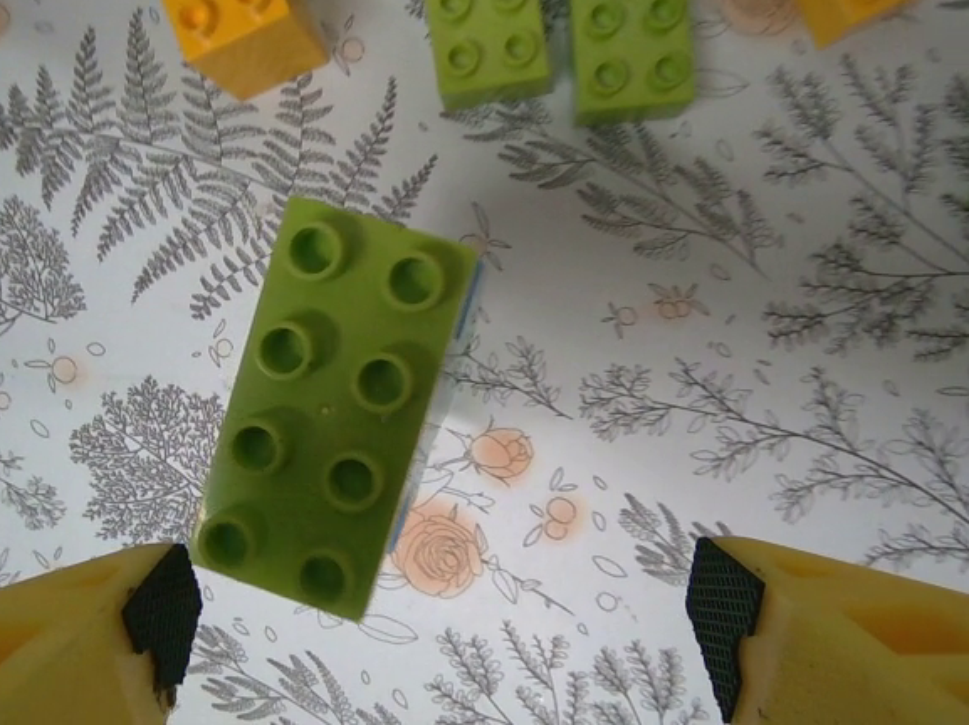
Input: Suppose one were moved onto the camera's line of sight to the other, both keeping their distances. Which of the green toy block at 336,405 or the orange brick at 235,4 would do the blocking? Return JSON.
Output: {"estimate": "the green toy block"}
Input: Suppose the arm on whichever side of the frame is closer handles the orange brick at 235,4. Is that the left-side arm? Return JSON.
Output: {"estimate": "yes"}
Input: Which edge of the photo, left or right, is the orange brick at 235,4 farther from? Return JSON.
Output: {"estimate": "right"}
Input: In a depth map coloured red for near and blue for far, would the orange brick at 235,4 be redder than the green toy block at 336,405? Return JSON.
Output: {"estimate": "no"}
